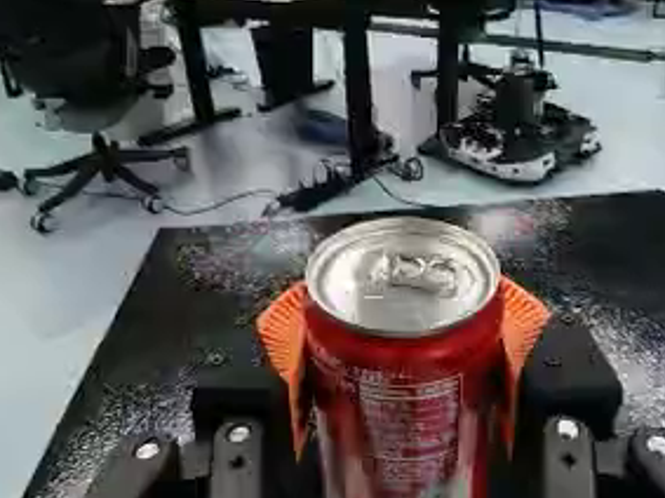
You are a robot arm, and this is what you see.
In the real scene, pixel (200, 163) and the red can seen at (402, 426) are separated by 257.6 centimetres, point to point.
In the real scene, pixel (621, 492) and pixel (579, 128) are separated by 253.8 centimetres, point to point.
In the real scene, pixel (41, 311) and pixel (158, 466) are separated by 184.9 centimetres, point to point.
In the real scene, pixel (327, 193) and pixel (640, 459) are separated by 209.1 centimetres, point to point.
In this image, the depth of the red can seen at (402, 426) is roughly 15.1 centimetres.
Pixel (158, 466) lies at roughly 12.9 centimetres from the camera.
